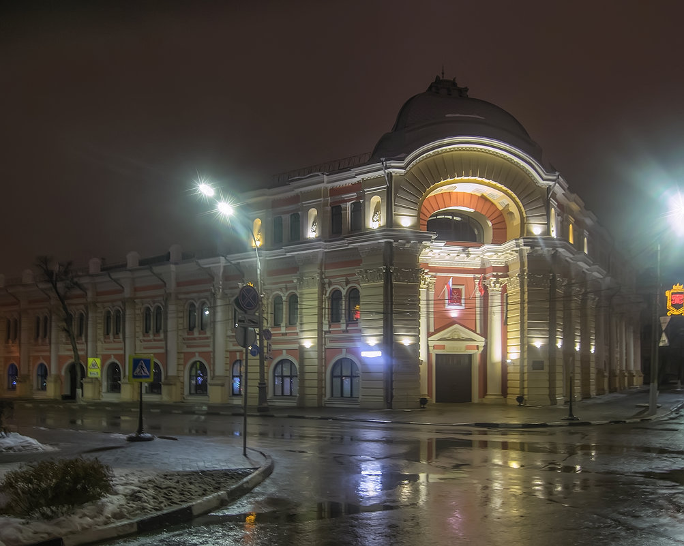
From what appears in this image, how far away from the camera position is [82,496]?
8148mm

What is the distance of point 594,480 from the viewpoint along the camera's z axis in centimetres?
1160

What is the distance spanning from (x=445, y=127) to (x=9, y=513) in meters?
30.6

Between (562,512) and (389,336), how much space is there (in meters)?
24.3

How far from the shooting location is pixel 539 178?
36.4 meters

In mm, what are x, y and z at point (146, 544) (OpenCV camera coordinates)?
(-2177, 3019, 7590)

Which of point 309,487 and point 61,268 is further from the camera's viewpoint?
point 61,268

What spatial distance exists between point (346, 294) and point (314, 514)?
2675 cm

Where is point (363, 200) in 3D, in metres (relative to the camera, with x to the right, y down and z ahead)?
(1.09, -3.75, 35.09)

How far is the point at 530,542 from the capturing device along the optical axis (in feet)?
24.9

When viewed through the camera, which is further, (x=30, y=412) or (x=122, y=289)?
(x=122, y=289)

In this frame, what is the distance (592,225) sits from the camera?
165 feet

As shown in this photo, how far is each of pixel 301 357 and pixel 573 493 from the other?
2711 centimetres

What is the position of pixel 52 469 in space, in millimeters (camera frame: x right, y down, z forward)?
(-3527, 2398, 8305)

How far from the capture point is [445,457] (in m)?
15.1

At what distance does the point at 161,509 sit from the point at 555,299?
31046 millimetres

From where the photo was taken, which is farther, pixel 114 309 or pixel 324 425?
pixel 114 309

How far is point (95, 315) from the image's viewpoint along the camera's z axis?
4928cm

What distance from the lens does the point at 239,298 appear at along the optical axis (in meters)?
14.8

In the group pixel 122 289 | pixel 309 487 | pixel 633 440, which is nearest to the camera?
pixel 309 487

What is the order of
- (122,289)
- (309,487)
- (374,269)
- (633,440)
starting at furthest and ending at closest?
(122,289)
(374,269)
(633,440)
(309,487)

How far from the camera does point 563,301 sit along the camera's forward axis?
38.1m

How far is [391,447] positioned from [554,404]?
70.0ft
